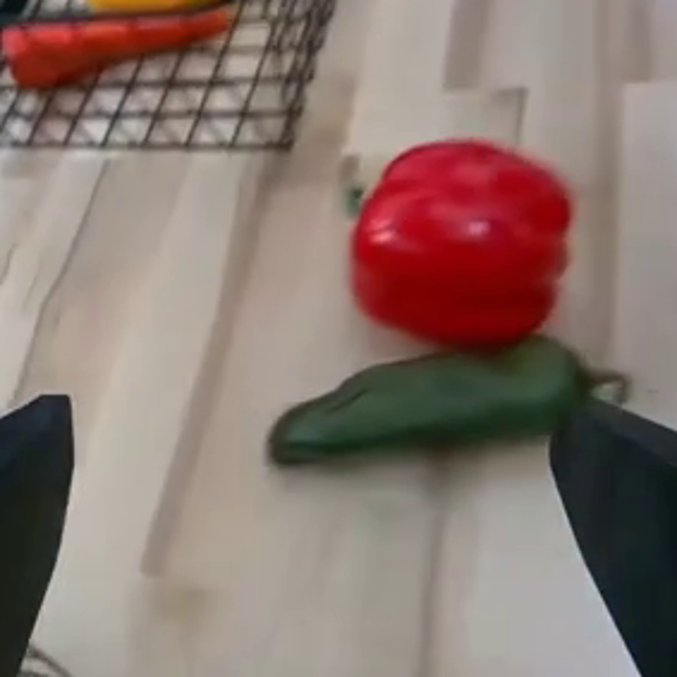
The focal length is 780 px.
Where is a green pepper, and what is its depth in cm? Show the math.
Pixel: (434, 403)
Edges: (274, 426), (589, 378)
Apparent size = √((589 − 274)² + (426 − 378)²) = 319 px
Actual size ≈ 12.0 cm
Depth = focal length × actual size / apparent size = 780 × 12.0 / 319 = 29.3 cm
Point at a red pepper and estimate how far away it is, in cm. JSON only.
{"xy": [465, 235], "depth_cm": 28.0}
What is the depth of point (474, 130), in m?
0.389
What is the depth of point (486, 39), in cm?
41.8
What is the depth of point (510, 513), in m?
0.290
